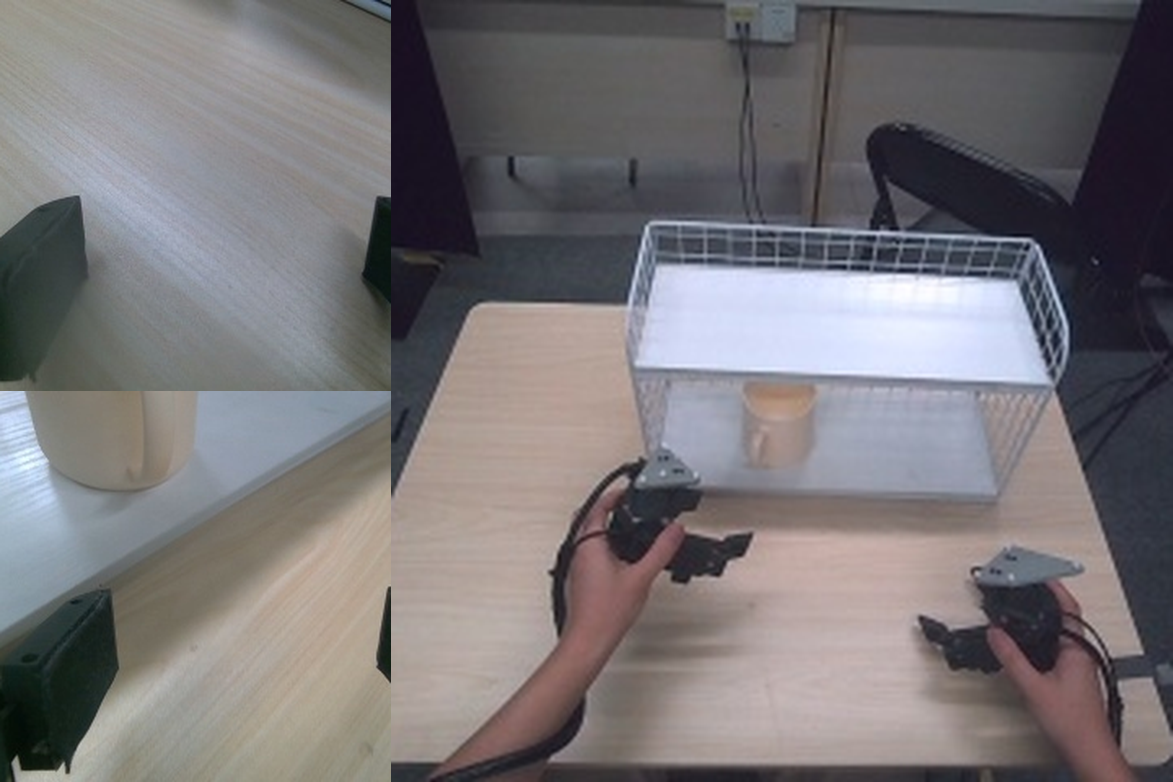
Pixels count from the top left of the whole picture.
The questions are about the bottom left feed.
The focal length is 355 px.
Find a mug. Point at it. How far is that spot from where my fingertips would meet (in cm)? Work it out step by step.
Where the fingertips would meet: at (243, 610), depth ≈ 11.4 cm
Mug: at (113, 435), depth ≈ 16.4 cm
Ahead = object depth - fingertip depth = 16.4 - 11.4 = 5.0 cm
Right of the fingertips ≈ -5.6 cm
Down from the fingertips ≈ -7.8 cm
Straight-line distance = sqrt(ahead^2 + right^2 + down^2) = sqrt(5.0^2 + (-5.6)^2 + (-7.8)^2) = 10.8 cm
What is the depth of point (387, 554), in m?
0.22
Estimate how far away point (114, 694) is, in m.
0.15
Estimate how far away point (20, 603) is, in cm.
14.6
